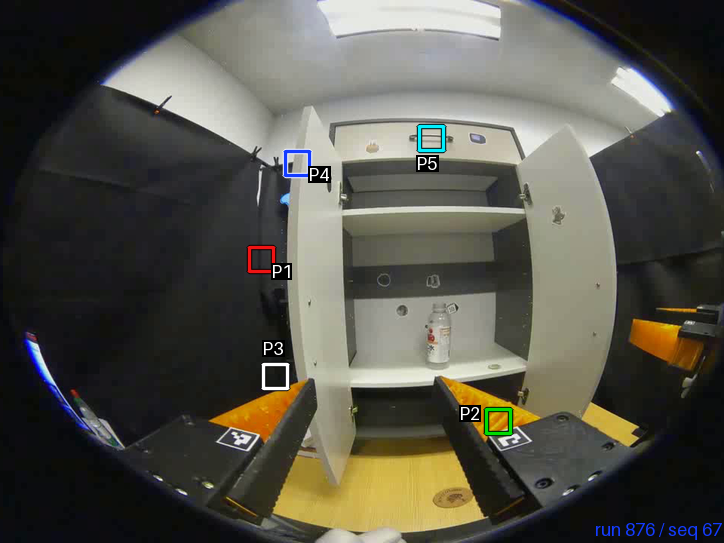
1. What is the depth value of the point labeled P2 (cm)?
7.7
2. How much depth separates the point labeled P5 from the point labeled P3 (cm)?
60.9
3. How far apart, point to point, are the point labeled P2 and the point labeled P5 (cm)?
62.1
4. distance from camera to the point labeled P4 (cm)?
28.7
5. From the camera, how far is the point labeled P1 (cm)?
112.1
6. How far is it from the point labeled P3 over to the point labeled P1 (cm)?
68.3
